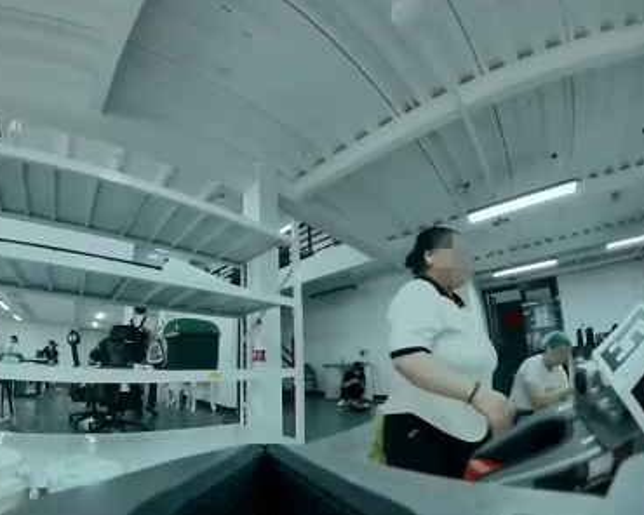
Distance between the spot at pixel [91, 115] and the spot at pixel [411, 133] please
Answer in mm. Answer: ~2298 millimetres
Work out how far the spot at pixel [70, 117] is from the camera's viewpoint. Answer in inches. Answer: ~48.8 inches
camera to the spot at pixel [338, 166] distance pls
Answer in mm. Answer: ~2389 millimetres
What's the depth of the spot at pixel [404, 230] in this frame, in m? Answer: ~3.928 metres
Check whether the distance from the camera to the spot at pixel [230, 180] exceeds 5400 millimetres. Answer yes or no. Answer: No
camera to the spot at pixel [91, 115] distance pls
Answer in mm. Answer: ~1329 millimetres
